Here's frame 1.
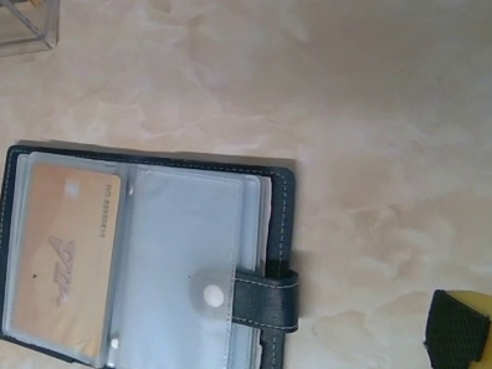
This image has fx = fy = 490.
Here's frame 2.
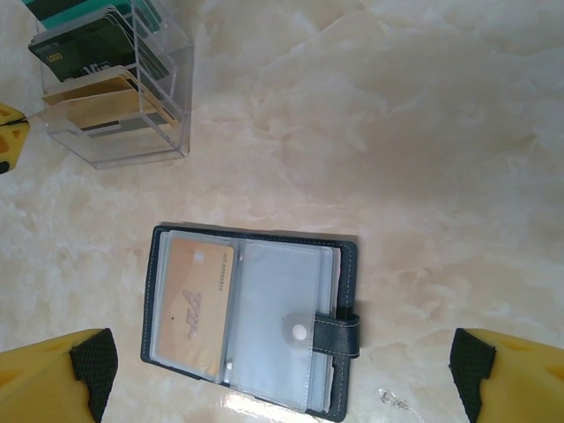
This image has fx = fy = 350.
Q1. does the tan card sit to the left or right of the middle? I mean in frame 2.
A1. left

